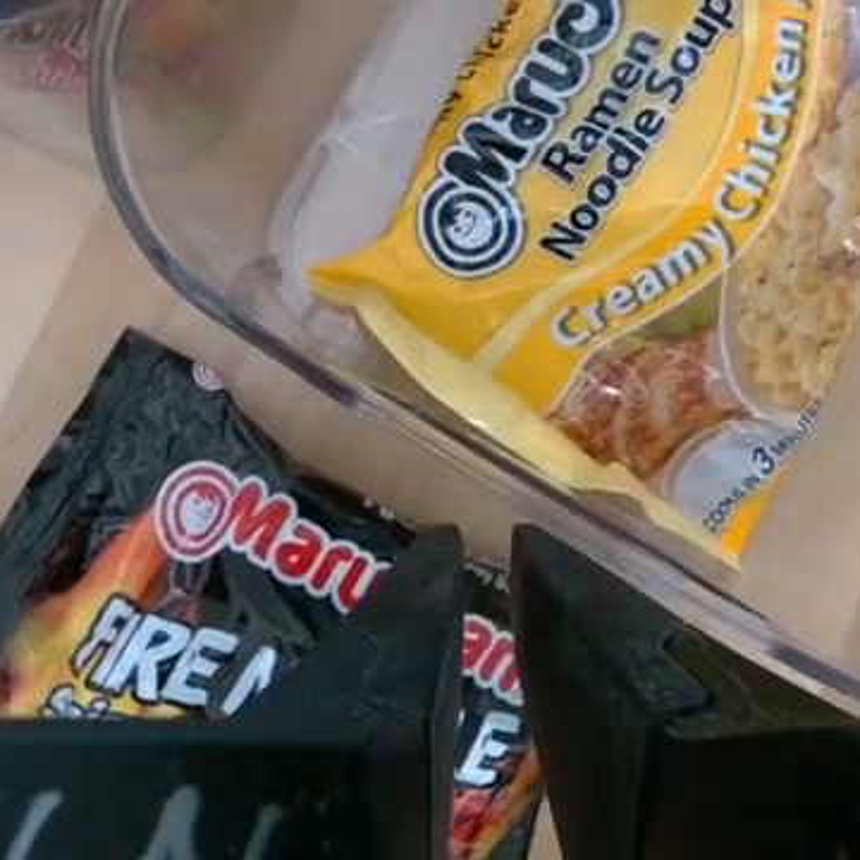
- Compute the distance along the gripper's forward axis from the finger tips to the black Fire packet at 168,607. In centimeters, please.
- 5.3 centimeters
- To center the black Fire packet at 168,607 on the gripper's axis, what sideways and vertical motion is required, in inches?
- left 2.6 inches, then down 1.5 inches
